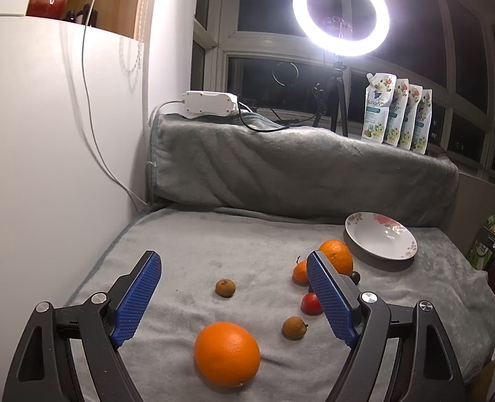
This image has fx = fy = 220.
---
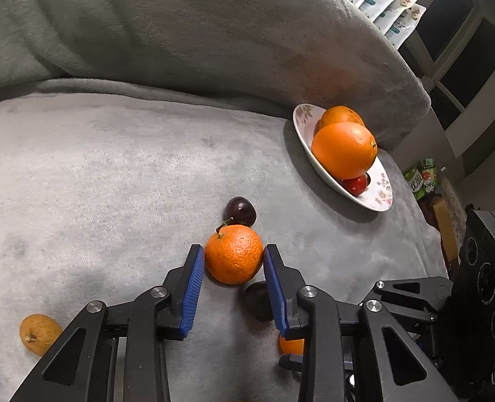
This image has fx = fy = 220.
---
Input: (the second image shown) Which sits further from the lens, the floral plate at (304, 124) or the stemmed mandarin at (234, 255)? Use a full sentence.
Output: Of the stemmed mandarin at (234, 255) and the floral plate at (304, 124), the one farther from the camera is the floral plate.
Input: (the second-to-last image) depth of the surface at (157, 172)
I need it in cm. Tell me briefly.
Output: The surface at (157, 172) sits 42.2 centimeters from the camera.
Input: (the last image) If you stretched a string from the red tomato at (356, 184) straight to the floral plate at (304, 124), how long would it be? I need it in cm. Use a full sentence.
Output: The actual distance between the red tomato at (356, 184) and the floral plate at (304, 124) is close to 10.1 centimeters.
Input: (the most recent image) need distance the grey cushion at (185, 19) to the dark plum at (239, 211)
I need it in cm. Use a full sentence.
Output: Going straight from the grey cushion at (185, 19) to the dark plum at (239, 211) covers 17.0 centimeters.
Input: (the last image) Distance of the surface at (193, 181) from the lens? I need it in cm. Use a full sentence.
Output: Relative to the camera, the surface at (193, 181) sits at a depth of 16.3 centimeters.
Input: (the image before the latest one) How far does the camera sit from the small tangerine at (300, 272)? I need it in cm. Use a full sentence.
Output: The distance between the lens and the small tangerine at (300, 272) is 31.2 centimeters.
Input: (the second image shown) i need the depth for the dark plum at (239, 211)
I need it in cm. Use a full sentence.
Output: In camera coordinates, the dark plum at (239, 211) has a depth of 14.9 centimeters.
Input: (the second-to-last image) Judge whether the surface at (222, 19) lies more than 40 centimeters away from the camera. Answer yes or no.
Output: yes
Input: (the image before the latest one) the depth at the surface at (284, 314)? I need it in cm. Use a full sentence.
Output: Along the camera's viewing axis, the surface at (284, 314) is 26.4 centimeters out.
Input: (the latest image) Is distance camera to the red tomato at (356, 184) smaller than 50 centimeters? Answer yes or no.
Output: yes
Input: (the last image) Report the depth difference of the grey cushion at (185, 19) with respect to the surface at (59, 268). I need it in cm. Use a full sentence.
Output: How much farther the grey cushion at (185, 19) is than the surface at (59, 268) from the camera: 4.7 centimeters.
